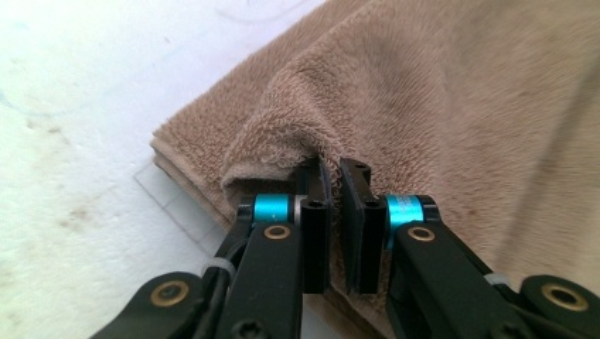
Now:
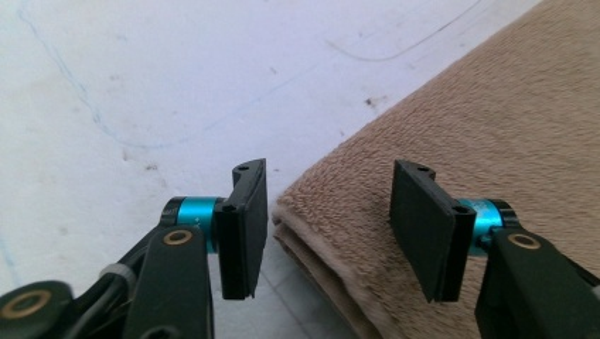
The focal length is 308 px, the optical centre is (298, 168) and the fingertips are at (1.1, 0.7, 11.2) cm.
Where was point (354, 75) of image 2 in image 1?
[240, 36]
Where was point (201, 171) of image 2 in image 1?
[101, 128]
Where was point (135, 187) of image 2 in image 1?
[39, 147]
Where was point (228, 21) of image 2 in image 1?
[125, 2]
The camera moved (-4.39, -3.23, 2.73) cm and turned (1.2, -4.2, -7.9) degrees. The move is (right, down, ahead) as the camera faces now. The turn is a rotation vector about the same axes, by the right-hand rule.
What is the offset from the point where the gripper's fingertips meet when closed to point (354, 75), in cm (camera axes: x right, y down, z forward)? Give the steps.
Match in image 1: (240, 36)
Lens distortion: small
With the camera's turn undone = (240, 36) rotated by (-1.2, 4.2, 7.9) degrees = (281, 40)
Parallax in x = 281 − 354 = -73 px
Pixels from centre = 281 − 298 = -17 px
Depth = (focal length × move right − pixels from centre × move ahead) / parallax = (308 × (-4.39) − (-17) × 2.73) / (-73) = (-1352.12 − (-46.41)) / (-73) = -1305.71 / (-73) = 17.9 cm
Right of the camera = (x − centre x) × depth / focal length = (354 − 298) × 17.9 / 308 = 3.3 cm
Down from the camera = (y − centre y) × depth / focal length = (75 − 168) × 17.9 / 308 = -5.4 cm
Offset = (right, down, depth) − fingertips = (3.3, -5.4, 17.9) − (1.1, 0.7, 11.2) = (2.2, -6.1, 6.7) cm
Between the fingers? no
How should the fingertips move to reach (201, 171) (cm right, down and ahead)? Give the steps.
Match in image 1: (101, 128)
Lens distortion: small
With the camera's turn undone = (101, 128) rotated by (-1.2, 4.2, 7.9) degrees = (138, 112)
Parallax in x = 138 − 201 = -63 px
Pixels from centre = 138 − 298 = -160 px
Depth = (focal length × move right − pixels from centre × move ahead) / parallax = (308 × (-4.39) − (-160) × 2.73) / (-63) = (-1352.12 − (-436.8)) / (-63) = -915.32 / (-63) = 14.5 cm
Right of the camera = (x − centre x) × depth / focal length = (201 − 298) × 14.5 / 308 = -4.6 cm
Down from the camera = (y − centre y) × depth / focal length = (171 − 168) × 14.5 / 308 = 0.1 cm
Offset = (right, down, depth) − fingertips = (-4.6, 0.1, 14.5) − (1.1, 0.7, 11.2) = (-5.7, -0.6, 3.3) cm
Between the fingers? no
